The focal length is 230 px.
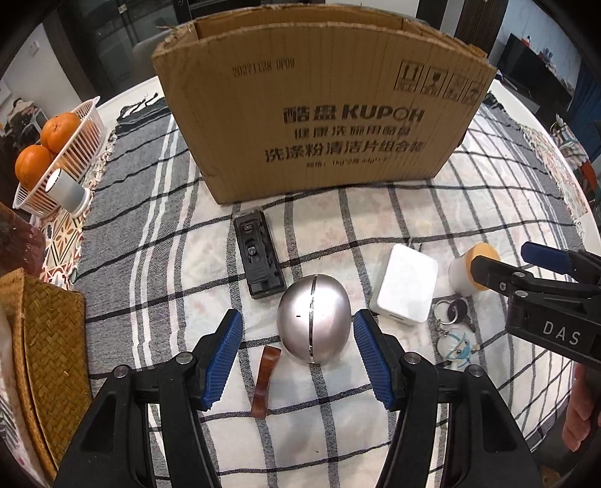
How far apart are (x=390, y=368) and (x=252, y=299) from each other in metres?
0.127

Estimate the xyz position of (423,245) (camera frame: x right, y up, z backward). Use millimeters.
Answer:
(116, 9, -191)

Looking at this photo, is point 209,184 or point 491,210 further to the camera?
point 491,210

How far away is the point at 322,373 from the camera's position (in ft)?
0.515

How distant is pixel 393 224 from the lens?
198 mm

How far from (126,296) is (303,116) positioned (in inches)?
8.61

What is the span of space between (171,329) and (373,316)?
0.168m

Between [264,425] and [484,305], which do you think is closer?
[264,425]

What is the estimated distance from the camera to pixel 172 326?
0.555 ft

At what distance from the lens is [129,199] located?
21.6 cm

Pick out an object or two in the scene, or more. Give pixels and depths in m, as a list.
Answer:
- white charger (406, 289): 0.156 m
- metal shell (313, 319): 0.144 m
- cardboard box (319, 124): 0.134 m

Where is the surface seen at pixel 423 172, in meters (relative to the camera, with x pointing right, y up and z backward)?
(0.128, 0.084, -0.199)

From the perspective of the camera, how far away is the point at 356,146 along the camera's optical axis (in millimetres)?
158

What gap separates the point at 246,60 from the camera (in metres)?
0.083

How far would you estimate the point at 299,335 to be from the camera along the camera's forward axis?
143 mm

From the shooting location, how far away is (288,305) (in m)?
0.152

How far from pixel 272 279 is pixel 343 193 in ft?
0.352

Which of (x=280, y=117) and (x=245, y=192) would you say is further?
(x=245, y=192)
